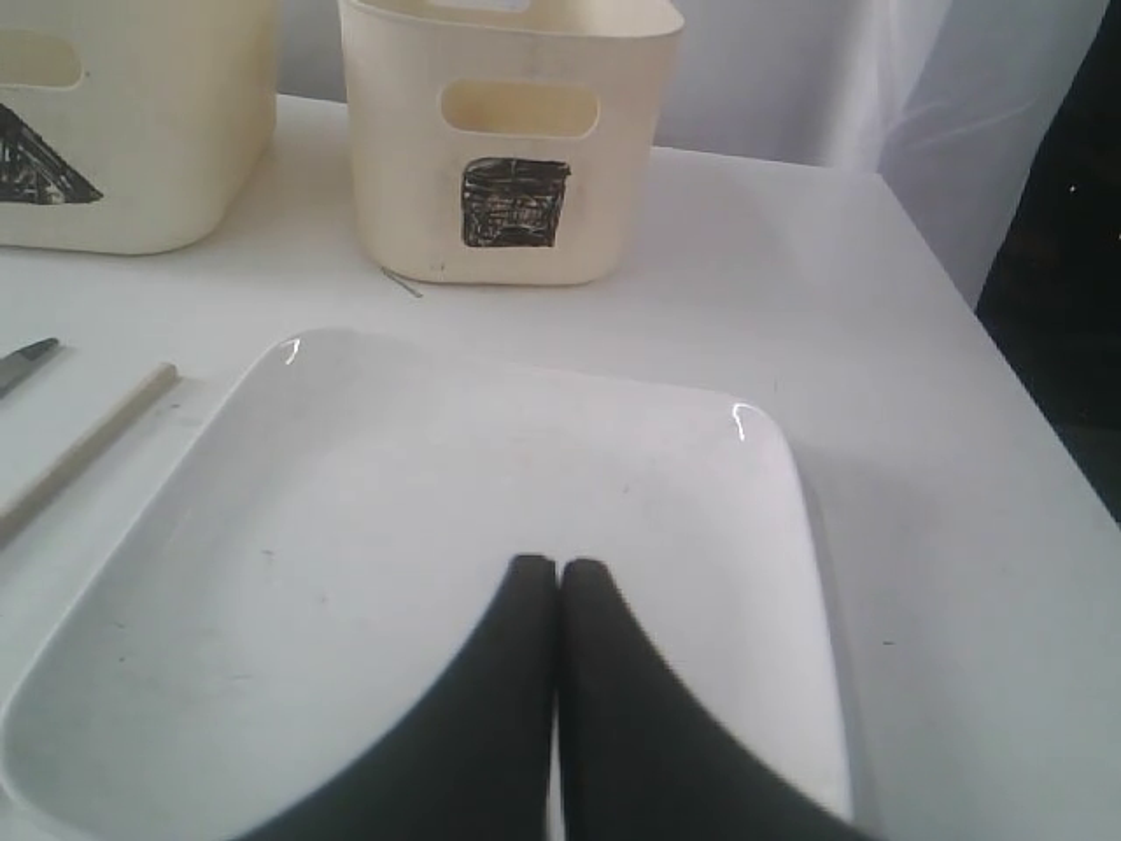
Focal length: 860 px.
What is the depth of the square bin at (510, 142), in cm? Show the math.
Actual size: about 15.9 cm
Edges: (351, 142), (652, 142)
Size in pixels = 652 - 351 = 301 px
Distance from the camera = focal length * actual size / size in pixels = 860 * 15.9 / 301 = 45.4 cm
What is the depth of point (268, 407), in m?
0.368
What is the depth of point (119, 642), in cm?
28.3
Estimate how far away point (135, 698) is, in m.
0.269
